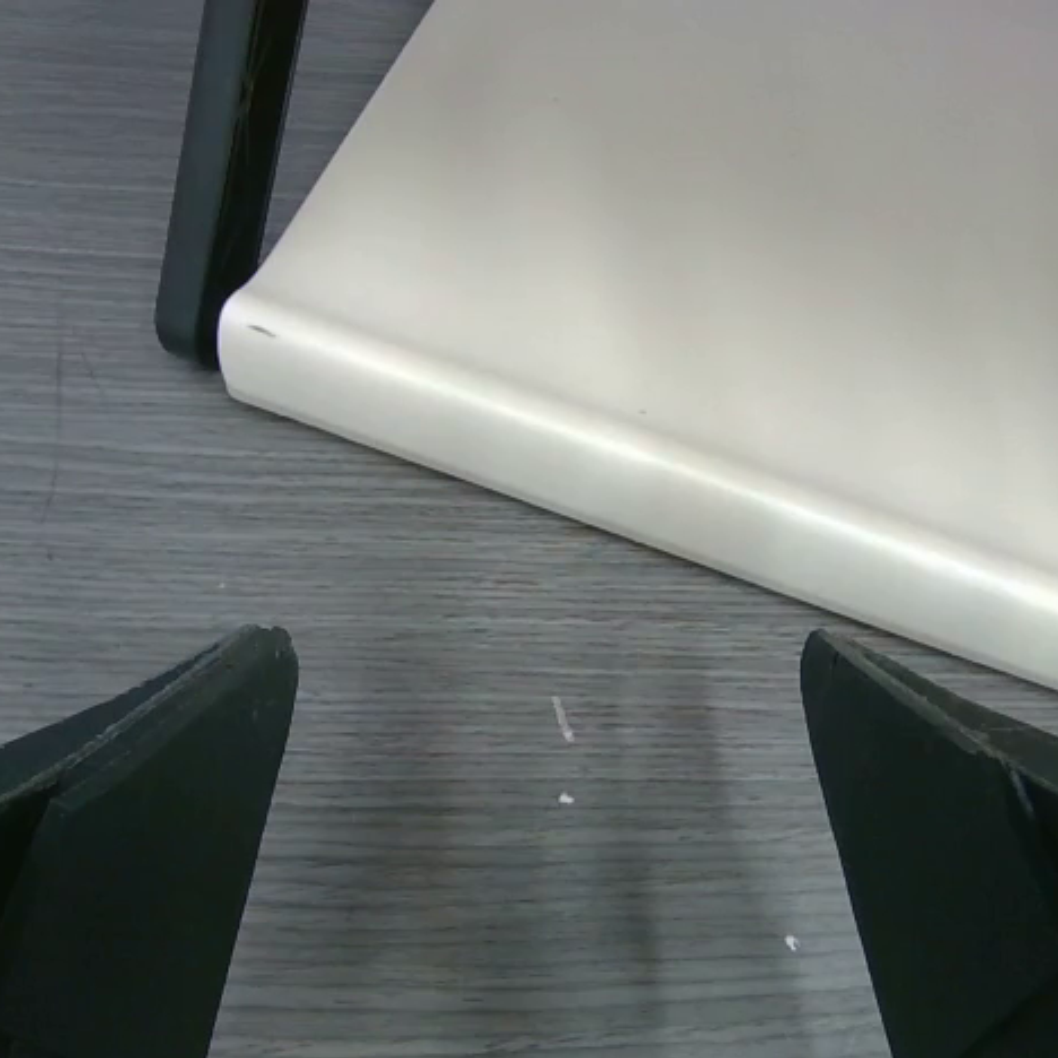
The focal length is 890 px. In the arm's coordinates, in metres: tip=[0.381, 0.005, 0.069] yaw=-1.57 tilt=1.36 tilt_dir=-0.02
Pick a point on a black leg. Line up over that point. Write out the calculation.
Black leg: at (231, 159)
Where the gripper would land: (530, 740)
Error right in the picture ~ -0.071 m
Error up in the picture ~ 0.116 m
Picture right, in the arm's axes = (cos(yaw), sin(yaw)) = (cos(-1.57), sin(-1.57)) = (0.001, -1.000)
Picture up, in the arm's axes = (-sin(yaw), cos(yaw)) = (1.000, 0.001)
Move = error right * picture right + error up * picture up = -0.071 * (0.001, -1.000) + 0.116 * (1.000, 0.001) = (0.116, 0.071) m
New position = tip + move = (0.381, 0.005) + (0.116, 0.071) = (0.497, 0.076) m
Length of the move = sqrt(0.116**2 + 0.071**2) = 0.136 m
Lined up already (within 0.02 m)? 0.136 >= 0.02, so no
